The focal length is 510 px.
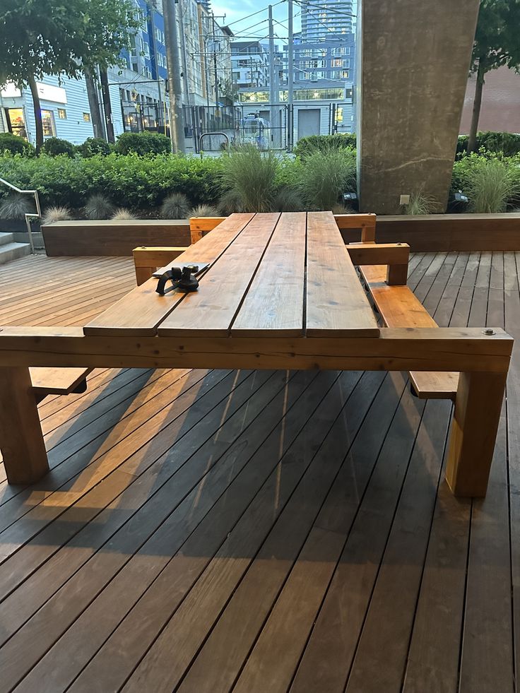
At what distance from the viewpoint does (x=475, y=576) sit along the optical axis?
136 cm

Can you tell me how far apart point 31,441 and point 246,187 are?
455 centimetres

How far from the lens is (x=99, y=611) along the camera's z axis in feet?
4.16

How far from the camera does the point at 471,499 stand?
1.67 m

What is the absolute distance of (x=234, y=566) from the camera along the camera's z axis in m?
1.40

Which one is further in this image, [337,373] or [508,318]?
[508,318]

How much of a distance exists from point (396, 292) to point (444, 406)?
0.72 metres

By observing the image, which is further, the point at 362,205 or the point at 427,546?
the point at 362,205

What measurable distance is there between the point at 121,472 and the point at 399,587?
3.34 ft

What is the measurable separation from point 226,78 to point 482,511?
76.0ft

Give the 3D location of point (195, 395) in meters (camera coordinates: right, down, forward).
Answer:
(-0.31, 0.23, 2.42)

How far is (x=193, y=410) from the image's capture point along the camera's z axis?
2.27 metres

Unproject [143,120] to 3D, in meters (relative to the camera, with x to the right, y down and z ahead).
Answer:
(-3.66, -7.08, 15.91)

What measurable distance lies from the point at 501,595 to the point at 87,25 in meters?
11.5

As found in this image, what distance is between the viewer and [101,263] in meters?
5.14

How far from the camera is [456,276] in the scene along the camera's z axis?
432cm

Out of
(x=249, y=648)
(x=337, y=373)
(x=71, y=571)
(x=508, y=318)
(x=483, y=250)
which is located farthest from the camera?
(x=483, y=250)

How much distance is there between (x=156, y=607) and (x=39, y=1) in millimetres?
10930

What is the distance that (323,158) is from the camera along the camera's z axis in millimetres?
5879

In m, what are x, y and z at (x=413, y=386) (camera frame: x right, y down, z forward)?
(0.52, 0.14, 1.73)

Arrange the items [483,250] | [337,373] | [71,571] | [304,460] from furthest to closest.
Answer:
[483,250]
[337,373]
[304,460]
[71,571]

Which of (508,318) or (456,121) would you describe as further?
(456,121)

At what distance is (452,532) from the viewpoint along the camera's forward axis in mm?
1516
